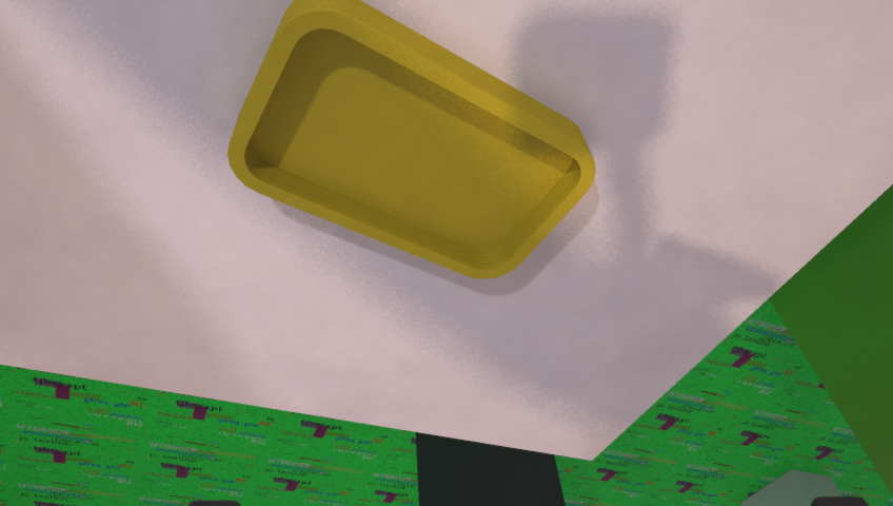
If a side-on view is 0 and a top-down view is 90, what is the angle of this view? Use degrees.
47°

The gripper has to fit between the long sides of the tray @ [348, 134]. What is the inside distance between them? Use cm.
6.1 cm

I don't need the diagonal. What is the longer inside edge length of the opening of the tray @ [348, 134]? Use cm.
10.8 cm

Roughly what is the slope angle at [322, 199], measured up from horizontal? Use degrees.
89°

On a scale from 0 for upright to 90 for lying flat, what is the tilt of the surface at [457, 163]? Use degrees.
90°

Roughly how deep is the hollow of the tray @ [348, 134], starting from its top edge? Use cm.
1.2 cm

